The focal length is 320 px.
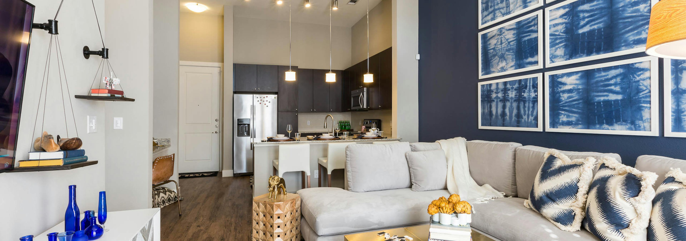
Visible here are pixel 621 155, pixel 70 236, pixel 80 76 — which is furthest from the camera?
pixel 621 155

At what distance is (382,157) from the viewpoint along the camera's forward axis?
286 centimetres

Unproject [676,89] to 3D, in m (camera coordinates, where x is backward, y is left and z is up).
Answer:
(-1.98, -2.10, 0.19)

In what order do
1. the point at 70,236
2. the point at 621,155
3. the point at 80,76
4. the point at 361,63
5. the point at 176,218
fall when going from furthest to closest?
the point at 361,63, the point at 176,218, the point at 621,155, the point at 80,76, the point at 70,236

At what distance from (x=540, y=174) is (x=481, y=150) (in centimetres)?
74

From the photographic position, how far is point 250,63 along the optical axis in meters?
6.21

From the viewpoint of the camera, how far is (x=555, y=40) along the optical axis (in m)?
2.72

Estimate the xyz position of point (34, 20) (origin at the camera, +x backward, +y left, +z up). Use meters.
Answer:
(-1.39, 1.36, 0.44)

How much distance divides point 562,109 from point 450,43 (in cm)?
165

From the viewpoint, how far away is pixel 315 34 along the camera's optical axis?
670 cm

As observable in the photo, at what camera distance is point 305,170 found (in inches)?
140

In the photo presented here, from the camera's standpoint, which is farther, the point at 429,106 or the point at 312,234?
the point at 429,106

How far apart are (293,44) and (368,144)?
4.25 m

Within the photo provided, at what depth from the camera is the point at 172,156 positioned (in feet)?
11.6

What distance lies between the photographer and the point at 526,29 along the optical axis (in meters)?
2.99

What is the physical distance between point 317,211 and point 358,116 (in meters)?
4.48

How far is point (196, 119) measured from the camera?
236 inches

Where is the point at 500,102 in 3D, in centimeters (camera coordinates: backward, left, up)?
(-329, -164, 18)

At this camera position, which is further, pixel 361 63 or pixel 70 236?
pixel 361 63

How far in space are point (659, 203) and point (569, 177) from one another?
0.45 m

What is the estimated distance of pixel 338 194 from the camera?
8.46 feet

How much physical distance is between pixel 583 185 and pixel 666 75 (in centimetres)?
95

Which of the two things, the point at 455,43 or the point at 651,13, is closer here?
the point at 651,13
